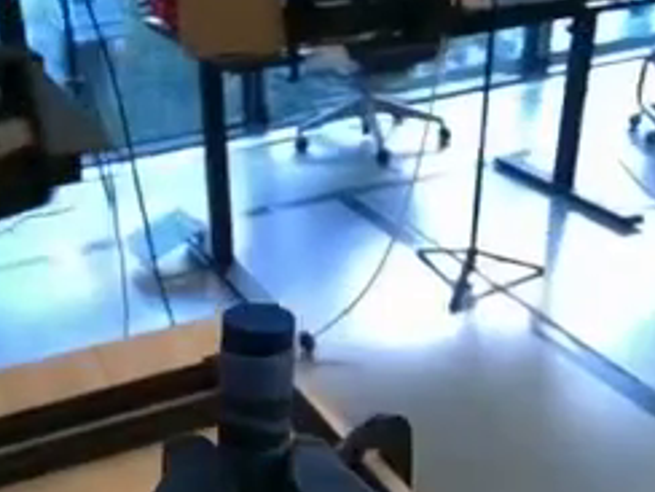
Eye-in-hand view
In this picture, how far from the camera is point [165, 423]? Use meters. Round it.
Approximately 0.74 meters.
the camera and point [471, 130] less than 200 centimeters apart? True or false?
False
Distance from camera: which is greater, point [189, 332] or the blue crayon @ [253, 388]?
That's point [189, 332].
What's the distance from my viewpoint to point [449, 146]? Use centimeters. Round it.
Approximately 401 centimeters.
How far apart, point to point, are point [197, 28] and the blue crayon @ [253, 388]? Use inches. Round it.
About 93 inches.
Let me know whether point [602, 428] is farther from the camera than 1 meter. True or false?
True
